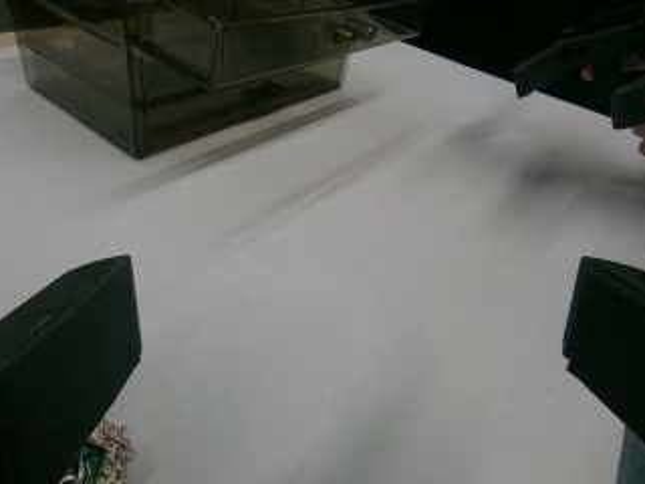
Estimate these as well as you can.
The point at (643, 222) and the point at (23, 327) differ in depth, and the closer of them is the point at (23, 327).
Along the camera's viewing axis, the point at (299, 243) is 0.251 meters out.
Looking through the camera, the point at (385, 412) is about 0.180 meters away.
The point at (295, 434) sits 0.166 meters from the camera.
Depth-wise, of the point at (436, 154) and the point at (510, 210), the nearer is the point at (510, 210).
